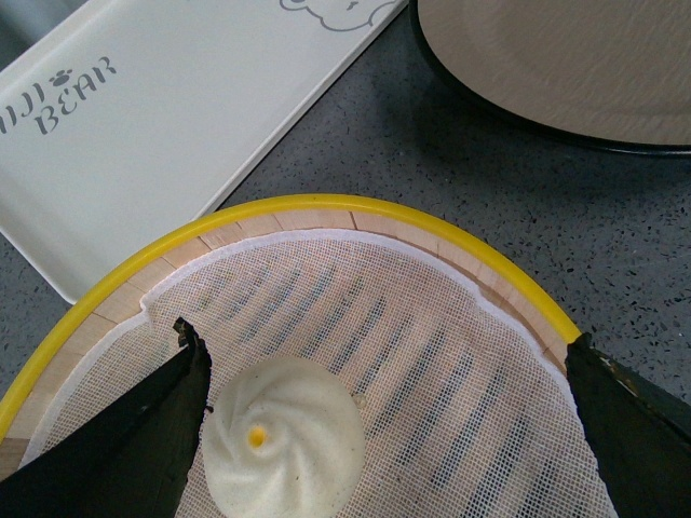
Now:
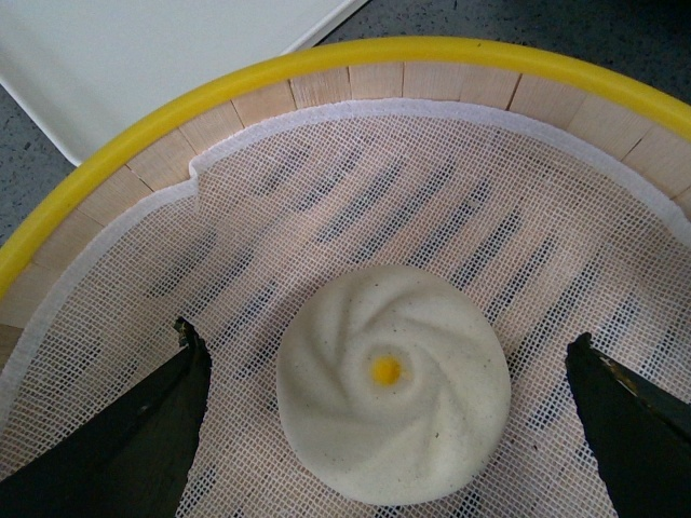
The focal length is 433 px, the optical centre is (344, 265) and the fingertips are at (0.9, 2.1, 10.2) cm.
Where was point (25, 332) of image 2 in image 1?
[31, 442]
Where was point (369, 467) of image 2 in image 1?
[255, 507]
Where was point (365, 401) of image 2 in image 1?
[245, 460]
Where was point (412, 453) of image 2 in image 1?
[280, 493]
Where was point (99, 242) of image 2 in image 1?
[81, 367]
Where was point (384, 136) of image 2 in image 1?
[280, 256]
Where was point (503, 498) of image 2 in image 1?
out of view
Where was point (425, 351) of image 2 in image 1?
[283, 420]
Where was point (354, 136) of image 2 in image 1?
[258, 259]
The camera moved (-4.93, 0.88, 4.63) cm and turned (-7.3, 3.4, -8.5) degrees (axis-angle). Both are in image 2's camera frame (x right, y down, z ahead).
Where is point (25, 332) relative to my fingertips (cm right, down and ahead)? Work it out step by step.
Same point in image 1: (31, 442)
Lens distortion: small
With the camera's turn undone = (31, 442) rotated by (7.3, -3.4, 8.5) degrees = (-17, 338)
Parallax in x = -17 - 25 = -42 px
Pixels from centre = -17 - 344 = -361 px
Depth = (focal length * move right - pixels from centre * move ahead) / parallax = (433 * (-4.93) - (-361) * 4.63) / (-42) = (-2134.69 - (-1671.43)) / (-42) = -463.26 / (-42) = 11.0 cm
Right of the camera = (x - centre x) * depth / focal length = (25 - 344) * 11.0 / 433 = -8.1 cm
Down from the camera = (y - centre y) * depth / focal length = (332 - 265) * 11.0 / 433 = 1.7 cm
Offset = (right, down, depth) - fingertips = (-8.1, 1.7, 11.0) - (0.9, 2.1, 10.2) = (-9.0, -0.4, 0.8) cm
If I closed now, would that point be between the fingertips? no
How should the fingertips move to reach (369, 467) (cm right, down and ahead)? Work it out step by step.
Same point in image 1: (255, 507)
Lens distortion: small
With the camera's turn undone = (255, 507) rotated by (7.3, -3.4, 8.5) degrees = (204, 426)
Parallax in x = 204 - 369 = -165 px
Pixels from centre = 204 - 344 = -140 px
Depth = (focal length * move right - pixels from centre * move ahead) / parallax = (433 * (-4.93) - (-140) * 4.63) / (-165) = (-2134.69 - (-648.2)) / (-165) = -1486.49 / (-165) = 9.0 cm
Right of the camera = (x - centre x) * depth / focal length = (369 - 344) * 9.0 / 433 = 0.5 cm
Down from the camera = (y - centre y) * depth / focal length = (467 - 265) * 9.0 / 433 = 4.2 cm
Offset = (right, down, depth) - fingertips = (0.5, 4.2, 9.0) - (0.9, 2.1, 10.2) = (-0.4, 2.1, -1.2) cm
If I closed now, would that point be between the fingertips? maybe
